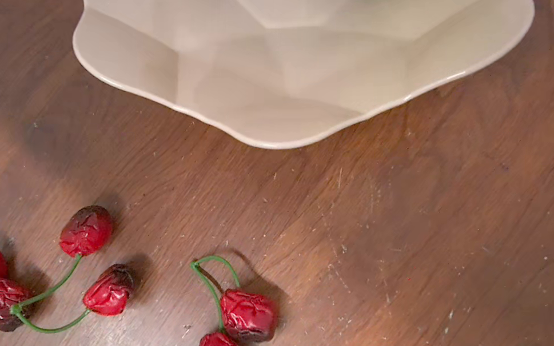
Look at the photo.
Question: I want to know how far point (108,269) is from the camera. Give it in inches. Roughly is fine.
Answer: Approx. 8 in

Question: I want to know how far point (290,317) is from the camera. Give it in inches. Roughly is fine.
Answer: Approx. 8 in

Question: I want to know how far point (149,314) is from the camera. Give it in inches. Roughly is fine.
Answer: Approx. 9 in

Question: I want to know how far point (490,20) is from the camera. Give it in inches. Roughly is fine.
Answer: Approx. 7 in

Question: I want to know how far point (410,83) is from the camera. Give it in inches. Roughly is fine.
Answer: Approx. 7 in

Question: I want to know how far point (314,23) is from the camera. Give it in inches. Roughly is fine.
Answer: Approx. 9 in

